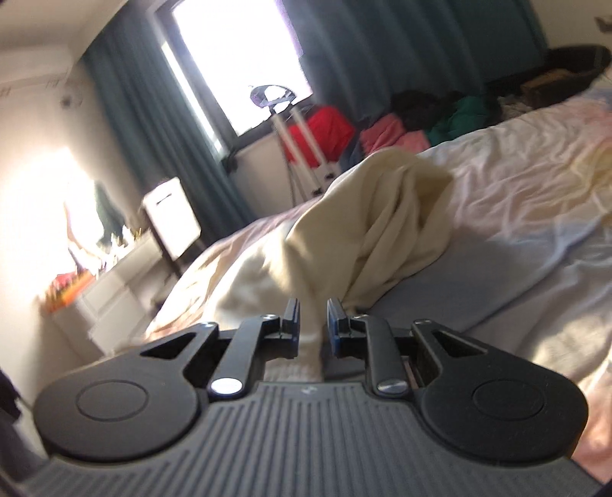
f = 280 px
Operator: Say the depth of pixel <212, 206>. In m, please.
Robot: 1.904 m.
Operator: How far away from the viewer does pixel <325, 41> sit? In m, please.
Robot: 1.310 m.
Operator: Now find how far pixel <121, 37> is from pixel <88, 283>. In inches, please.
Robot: 72.0 in.
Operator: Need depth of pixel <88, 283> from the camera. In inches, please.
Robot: 41.3 in.
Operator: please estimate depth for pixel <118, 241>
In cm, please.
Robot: 157.9 cm.
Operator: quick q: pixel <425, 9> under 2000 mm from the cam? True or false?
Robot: True.
